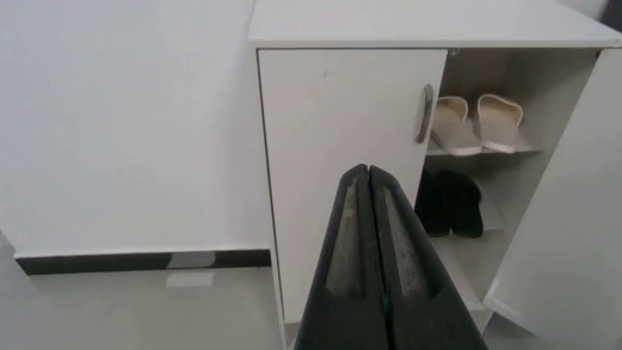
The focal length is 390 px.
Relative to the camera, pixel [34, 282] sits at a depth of 1.098 meters.
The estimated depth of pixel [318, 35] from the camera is 0.503 meters.
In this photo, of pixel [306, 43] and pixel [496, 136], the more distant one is pixel [496, 136].
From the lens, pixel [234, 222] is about 1.037 meters away.
